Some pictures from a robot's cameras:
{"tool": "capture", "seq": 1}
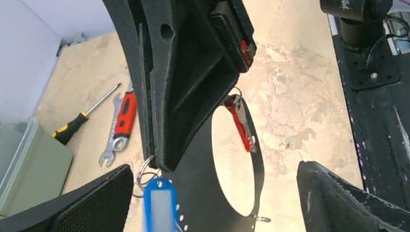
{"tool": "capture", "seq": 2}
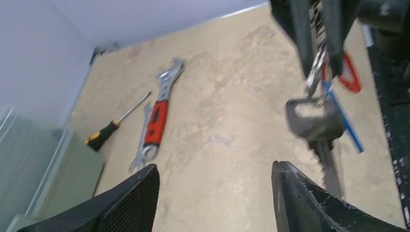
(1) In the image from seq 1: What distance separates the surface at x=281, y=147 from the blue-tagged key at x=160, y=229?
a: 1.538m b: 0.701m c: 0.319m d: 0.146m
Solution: c
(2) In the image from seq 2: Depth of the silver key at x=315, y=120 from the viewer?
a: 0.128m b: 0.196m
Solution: a
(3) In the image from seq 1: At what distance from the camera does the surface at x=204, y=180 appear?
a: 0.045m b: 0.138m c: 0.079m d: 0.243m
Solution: d
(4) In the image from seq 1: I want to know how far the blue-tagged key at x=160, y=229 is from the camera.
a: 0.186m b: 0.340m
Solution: a
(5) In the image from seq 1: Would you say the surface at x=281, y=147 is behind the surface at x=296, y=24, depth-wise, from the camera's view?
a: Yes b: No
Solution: b
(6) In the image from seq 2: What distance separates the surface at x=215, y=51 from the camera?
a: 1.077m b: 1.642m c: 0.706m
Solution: c
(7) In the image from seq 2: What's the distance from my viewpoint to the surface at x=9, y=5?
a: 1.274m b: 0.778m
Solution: b
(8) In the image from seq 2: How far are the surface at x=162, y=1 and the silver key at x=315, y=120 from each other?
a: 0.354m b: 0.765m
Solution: b
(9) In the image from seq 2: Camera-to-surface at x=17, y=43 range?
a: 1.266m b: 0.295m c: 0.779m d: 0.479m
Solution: c
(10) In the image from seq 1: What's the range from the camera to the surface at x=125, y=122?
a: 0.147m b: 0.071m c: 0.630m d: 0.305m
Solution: c
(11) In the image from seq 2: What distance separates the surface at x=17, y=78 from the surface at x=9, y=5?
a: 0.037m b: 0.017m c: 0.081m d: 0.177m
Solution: d
